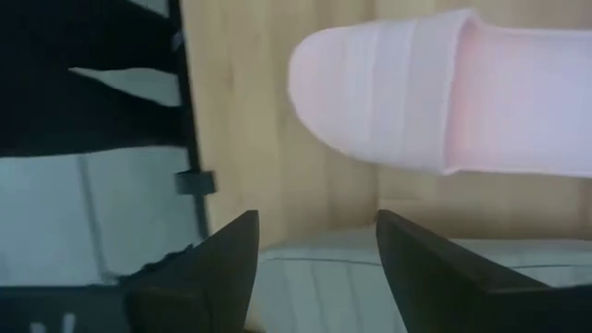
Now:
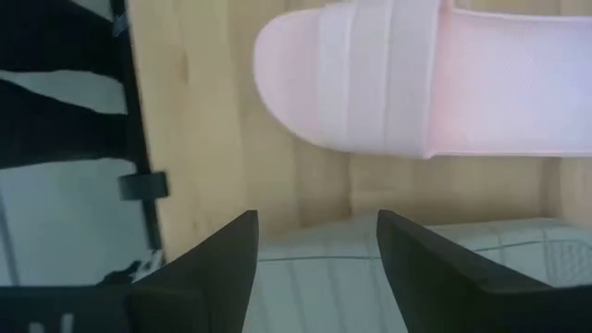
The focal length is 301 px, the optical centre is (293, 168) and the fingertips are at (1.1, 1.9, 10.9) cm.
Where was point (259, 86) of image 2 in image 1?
[293, 99]
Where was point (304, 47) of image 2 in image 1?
[334, 64]
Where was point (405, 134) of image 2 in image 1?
[423, 150]
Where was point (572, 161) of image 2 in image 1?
out of view
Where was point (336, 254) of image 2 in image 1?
[354, 258]
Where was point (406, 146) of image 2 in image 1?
[424, 161]
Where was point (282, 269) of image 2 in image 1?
[305, 268]
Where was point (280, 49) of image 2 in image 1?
[313, 65]
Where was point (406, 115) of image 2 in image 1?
[424, 133]
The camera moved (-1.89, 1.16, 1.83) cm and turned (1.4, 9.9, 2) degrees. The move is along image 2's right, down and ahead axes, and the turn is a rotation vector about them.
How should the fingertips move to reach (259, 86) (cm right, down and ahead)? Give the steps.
In image 1: (293, 99)
Lens distortion: small
Corrected for the turn = (293, 99) rotated by (-1.4, -9.9, -2) degrees = (238, 107)
Shift in x = 238 - 259 = -21 px
Pixels from centre = 238 - 293 = -55 px
Depth = (focal length · move right - pixels from centre · move ahead) / shift = (301 · (-1.89) - (-55) · 1.83) / (-21) = (-568.89 - (-100.65)) / (-21) = -468.24 / (-21) = 22.3 cm
Right of the camera = (x - centre x) · depth / focal length = (259 - 293) · 22.3 / 301 = -2.5 cm
Down from the camera = (y - centre y) · depth / focal length = (86 - 168) · 22.3 / 301 = -6.1 cm
From the fingertips = (right, down, depth) - fingertips = (-2.5, -6.1, 22.3) - (1.1, 1.9, 10.9) = (-3.6, -8.0, 11.4) cm
Is that point where the fingertips would close? no
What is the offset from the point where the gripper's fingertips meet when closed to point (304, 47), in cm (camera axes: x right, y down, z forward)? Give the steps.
In image 1: (334, 64)
Lens distortion: small
Corrected for the turn = (334, 64) rotated by (-1.4, -9.9, -2) degrees = (278, 72)
Shift in x = 278 - 304 = -26 px
Pixels from centre = 278 - 293 = -15 px
Depth = (focal length · move right - pixels from centre · move ahead) / shift = (301 · (-1.89) - (-15) · 1.83) / (-26) = (-568.89 - (-27.45)) / (-26) = -541.44 / (-26) = 20.8 cm
Right of the camera = (x - centre x) · depth / focal length = (304 - 293) · 20.8 / 301 = 0.8 cm
Down from the camera = (y - centre y) · depth / focal length = (47 - 168) · 20.8 / 301 = -8.4 cm
From the fingertips = (right, down, depth) - fingertips = (0.8, -8.4, 20.8) - (1.1, 1.9, 10.9) = (-0.3, -10.3, 9.9) cm
Is that point where the fingertips would close? no
